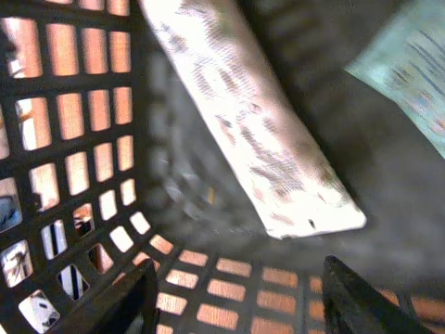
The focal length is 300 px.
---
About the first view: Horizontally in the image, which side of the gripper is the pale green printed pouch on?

right

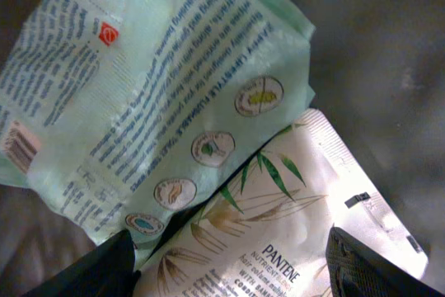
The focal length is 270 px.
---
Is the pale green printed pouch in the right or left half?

left

